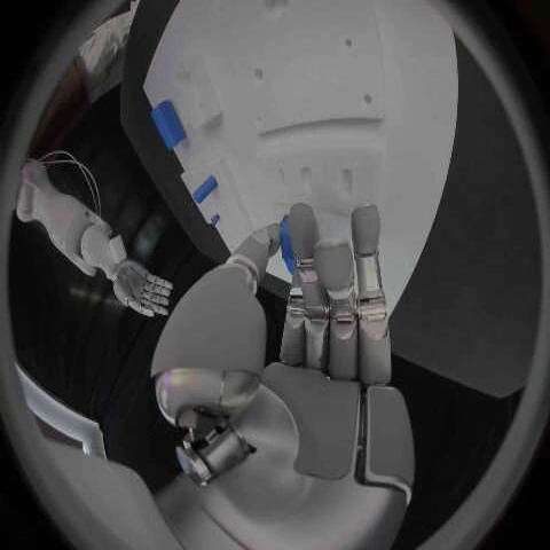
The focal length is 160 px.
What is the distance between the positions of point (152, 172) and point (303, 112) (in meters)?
0.525

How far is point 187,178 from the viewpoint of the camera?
24.8 centimetres

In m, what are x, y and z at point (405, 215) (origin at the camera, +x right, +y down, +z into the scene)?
(0.109, -0.041, 0.104)

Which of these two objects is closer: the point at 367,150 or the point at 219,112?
the point at 367,150

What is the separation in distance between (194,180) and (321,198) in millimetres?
232

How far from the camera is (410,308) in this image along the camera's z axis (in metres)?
0.170

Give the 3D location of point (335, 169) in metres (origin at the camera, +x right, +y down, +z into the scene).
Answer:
(0.046, -0.069, 0.111)

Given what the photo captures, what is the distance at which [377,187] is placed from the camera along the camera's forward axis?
0.099m

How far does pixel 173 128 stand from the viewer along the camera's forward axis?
0.512ft

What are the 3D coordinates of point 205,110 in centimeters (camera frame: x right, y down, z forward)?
(-7.4, -13.5, 11.5)

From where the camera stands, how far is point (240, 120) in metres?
0.128

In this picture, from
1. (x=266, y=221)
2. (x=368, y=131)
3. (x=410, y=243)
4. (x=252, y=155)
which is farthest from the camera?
(x=266, y=221)

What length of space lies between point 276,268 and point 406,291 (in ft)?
0.762

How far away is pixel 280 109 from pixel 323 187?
6.6 centimetres

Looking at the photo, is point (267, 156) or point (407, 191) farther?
point (267, 156)

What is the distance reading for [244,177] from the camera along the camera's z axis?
18.3 centimetres

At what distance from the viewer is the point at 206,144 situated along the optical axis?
17.4 centimetres

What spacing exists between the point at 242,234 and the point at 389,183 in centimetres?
23.1

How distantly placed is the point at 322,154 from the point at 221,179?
14.6 cm

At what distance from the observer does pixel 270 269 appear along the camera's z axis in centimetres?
33.6

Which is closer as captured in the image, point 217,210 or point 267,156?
point 267,156

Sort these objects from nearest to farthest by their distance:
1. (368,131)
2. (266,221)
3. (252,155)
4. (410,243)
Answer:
1. (368,131)
2. (410,243)
3. (252,155)
4. (266,221)

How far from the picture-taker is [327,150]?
0.345 ft
